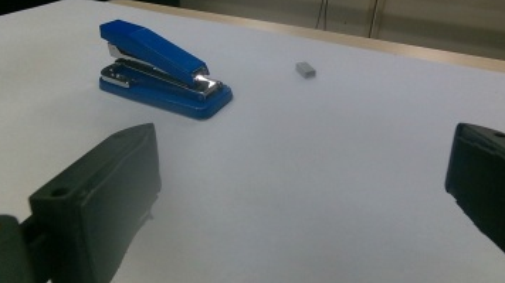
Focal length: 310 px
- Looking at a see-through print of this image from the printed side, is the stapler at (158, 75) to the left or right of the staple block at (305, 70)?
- left
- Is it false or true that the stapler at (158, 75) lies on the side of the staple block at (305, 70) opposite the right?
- true
